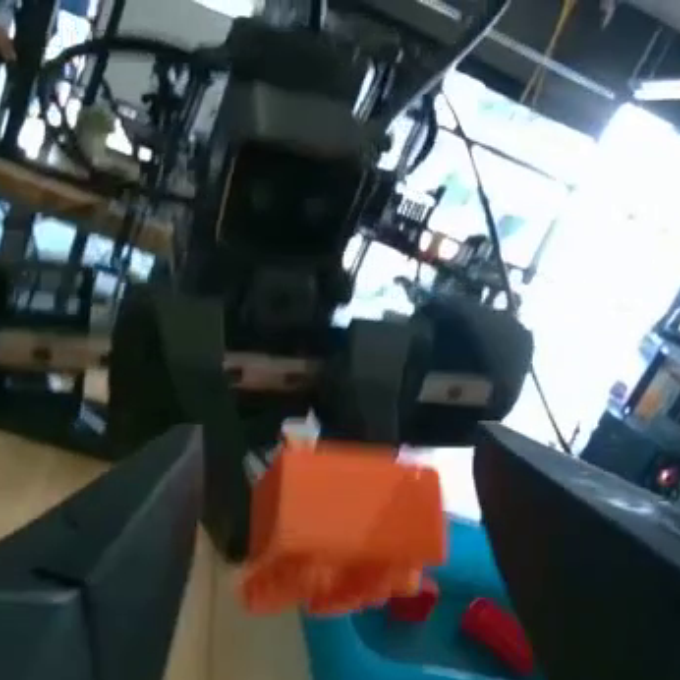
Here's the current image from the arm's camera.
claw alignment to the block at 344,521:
Left: 0.1 centimetres, down: 1.2 centimetres.
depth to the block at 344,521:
11.2 centimetres.
